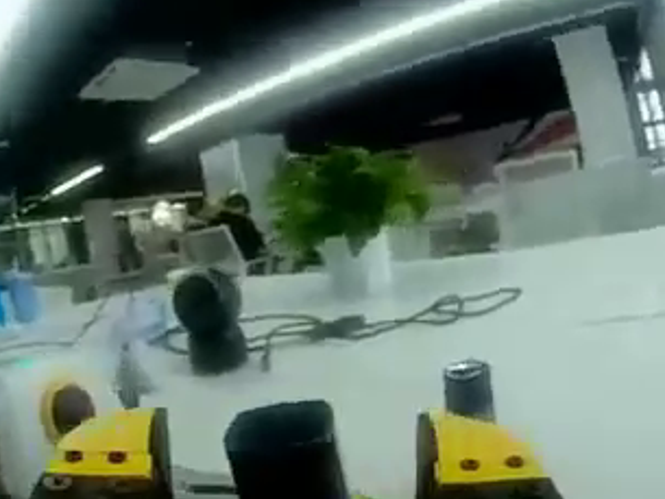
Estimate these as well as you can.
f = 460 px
> Is the spot at pixel <439, 351> nearer than 80 centimeters to the camera or not? True or false?
true
> Guess how far the spot at pixel <646, 27> is from the lens.
381.3 centimeters
> Which is closer: the spot at pixel <631, 484>, the spot at pixel <160, 321>?
the spot at pixel <631, 484>
> Would the spot at pixel <319, 190> be farther from the viewpoint than the spot at pixel <345, 373>? True or false?
true
> I'd like the distance from the camera to the spot at pixel <506, 271>.
89.7 centimeters
> How far from the spot at pixel <439, 351> is the spot at pixel <506, 271>?
44.6 centimeters
> Estimate how far the spot at pixel <345, 373> lies from the spot at pixel <646, 27> in the physical scene.
543.6 centimeters
